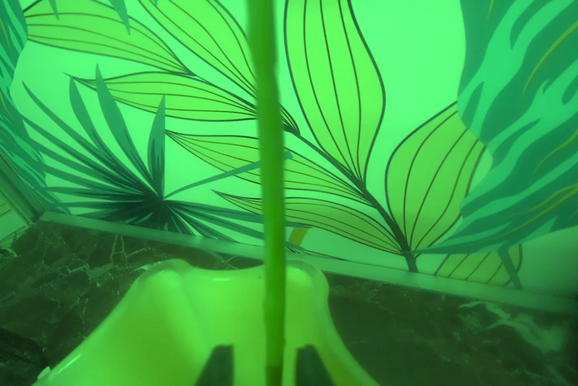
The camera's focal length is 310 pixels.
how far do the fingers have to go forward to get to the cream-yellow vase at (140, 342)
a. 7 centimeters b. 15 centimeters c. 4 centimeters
c
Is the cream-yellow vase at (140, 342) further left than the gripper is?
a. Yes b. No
a
